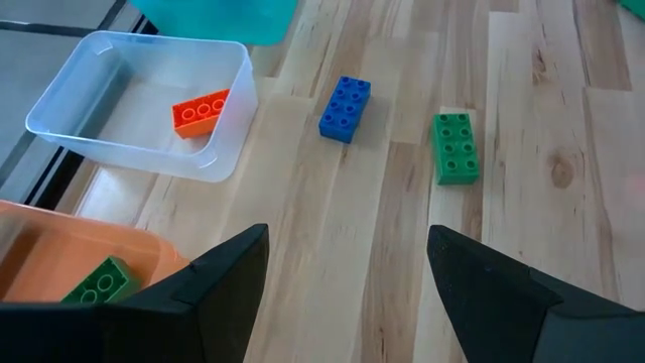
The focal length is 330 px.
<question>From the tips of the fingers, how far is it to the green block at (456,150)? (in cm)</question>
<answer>20.5</answer>
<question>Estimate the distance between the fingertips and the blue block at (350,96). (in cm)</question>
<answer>23.3</answer>
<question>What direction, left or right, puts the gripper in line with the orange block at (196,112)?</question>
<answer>left</answer>
